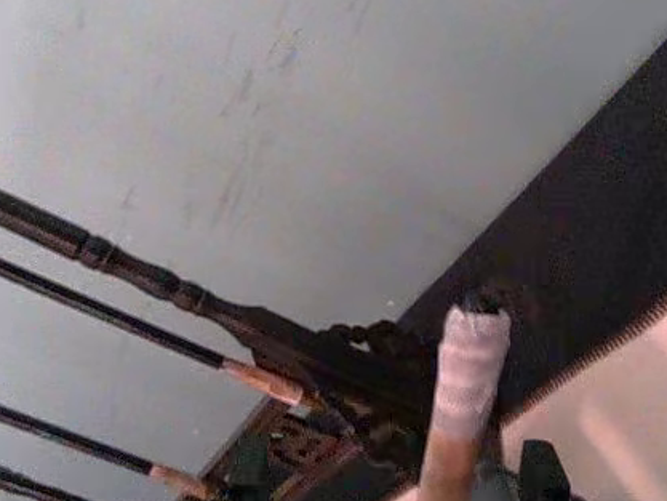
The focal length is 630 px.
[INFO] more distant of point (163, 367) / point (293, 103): Point (163, 367)
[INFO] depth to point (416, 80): 36 cm
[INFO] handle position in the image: (447, 469)
